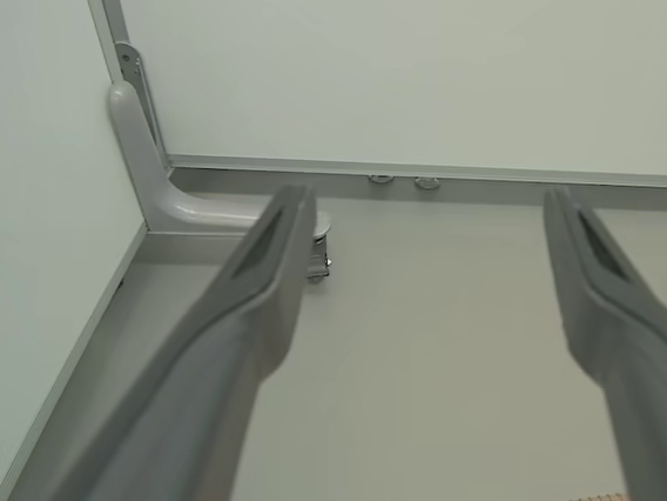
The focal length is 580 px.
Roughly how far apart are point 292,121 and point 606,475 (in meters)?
0.576

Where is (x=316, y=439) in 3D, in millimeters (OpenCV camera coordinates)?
(-16, 196, 616)

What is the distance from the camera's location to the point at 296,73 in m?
0.745

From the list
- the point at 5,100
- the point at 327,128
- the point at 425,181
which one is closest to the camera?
the point at 5,100

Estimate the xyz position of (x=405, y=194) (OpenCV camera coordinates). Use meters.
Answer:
(0.116, -0.090, 0.905)

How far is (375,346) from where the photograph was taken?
0.697m

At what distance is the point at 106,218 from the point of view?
0.653 m

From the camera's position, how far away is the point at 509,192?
89.4 cm

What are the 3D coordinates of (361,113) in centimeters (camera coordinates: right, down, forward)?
(3.8, -18.7, 77.3)

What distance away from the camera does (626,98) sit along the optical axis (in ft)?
2.294

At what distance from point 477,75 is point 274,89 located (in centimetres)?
26.9

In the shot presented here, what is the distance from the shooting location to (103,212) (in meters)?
0.647

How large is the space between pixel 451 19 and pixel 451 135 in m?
0.165

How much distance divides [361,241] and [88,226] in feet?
1.180

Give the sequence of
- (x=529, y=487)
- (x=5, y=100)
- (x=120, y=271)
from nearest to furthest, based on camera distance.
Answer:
(x=5, y=100), (x=529, y=487), (x=120, y=271)

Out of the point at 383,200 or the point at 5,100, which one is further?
the point at 383,200

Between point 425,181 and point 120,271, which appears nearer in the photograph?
point 120,271

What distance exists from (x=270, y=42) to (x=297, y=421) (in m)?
0.454

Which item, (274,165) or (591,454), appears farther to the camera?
(274,165)

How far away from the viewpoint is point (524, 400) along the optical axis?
0.625m

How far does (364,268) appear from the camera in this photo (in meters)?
0.793

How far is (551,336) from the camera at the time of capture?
68.5cm

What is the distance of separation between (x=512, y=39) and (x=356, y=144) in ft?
0.840
